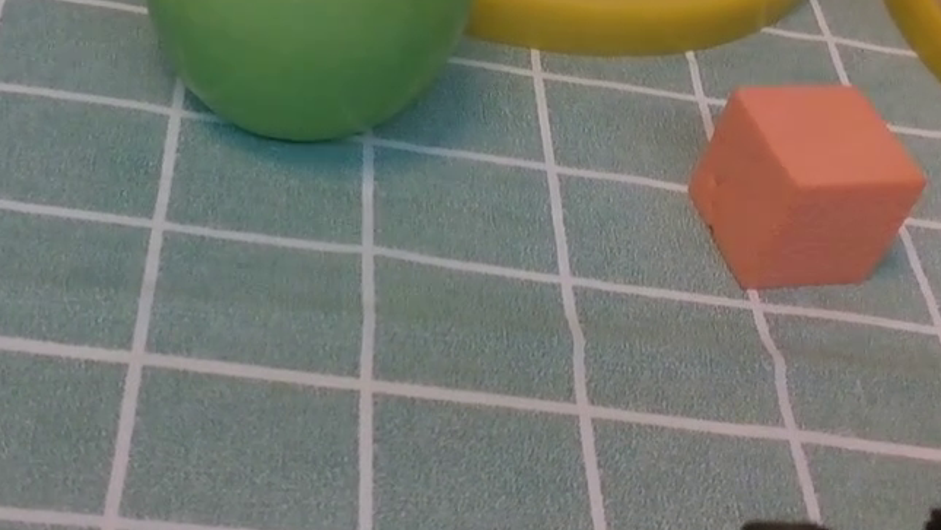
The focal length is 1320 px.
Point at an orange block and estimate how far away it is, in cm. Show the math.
Location: (806, 178)
Endpoints: (690, 191), (925, 181)
Size in pixels = √((925 − 690)² + (191 − 181)²) = 235 px
Real size ≈ 5.6 cm
Depth = focal length × real size ÷ size in pixels = 1320 × 5.6 ÷ 235 = 31.5 cm
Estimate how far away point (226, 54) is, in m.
0.30
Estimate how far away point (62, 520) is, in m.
0.24
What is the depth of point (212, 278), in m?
0.29
